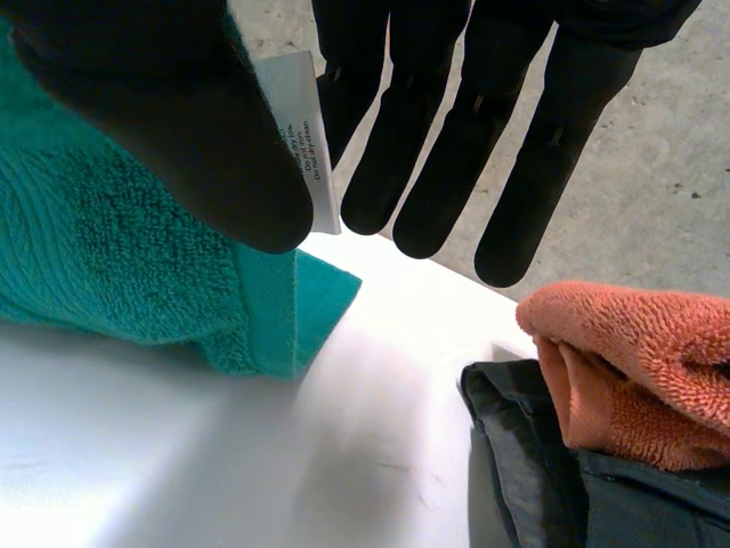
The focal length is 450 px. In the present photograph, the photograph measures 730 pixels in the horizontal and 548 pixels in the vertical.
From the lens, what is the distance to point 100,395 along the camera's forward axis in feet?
0.615

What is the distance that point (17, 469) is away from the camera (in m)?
0.149

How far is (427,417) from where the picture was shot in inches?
10.82

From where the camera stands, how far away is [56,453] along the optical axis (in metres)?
0.159

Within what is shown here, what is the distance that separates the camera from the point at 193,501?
0.546 feet

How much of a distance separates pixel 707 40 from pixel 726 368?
0.488m

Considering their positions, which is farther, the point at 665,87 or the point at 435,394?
the point at 665,87

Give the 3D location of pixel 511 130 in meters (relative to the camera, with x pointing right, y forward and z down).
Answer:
(0.177, 0.528, -0.164)

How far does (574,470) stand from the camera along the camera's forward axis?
0.195m

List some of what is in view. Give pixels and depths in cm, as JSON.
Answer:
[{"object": "coral-orange terry cloth", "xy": [639, 355], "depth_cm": 14.6}]

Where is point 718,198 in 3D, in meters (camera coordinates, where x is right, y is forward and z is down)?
(0.408, 0.508, -0.083)

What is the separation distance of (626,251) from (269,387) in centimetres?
49.3

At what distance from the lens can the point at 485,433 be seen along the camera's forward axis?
10.30 inches

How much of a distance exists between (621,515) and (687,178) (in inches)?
19.79

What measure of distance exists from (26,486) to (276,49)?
534 millimetres

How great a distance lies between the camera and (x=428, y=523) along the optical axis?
0.675 feet

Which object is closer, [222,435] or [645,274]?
[222,435]
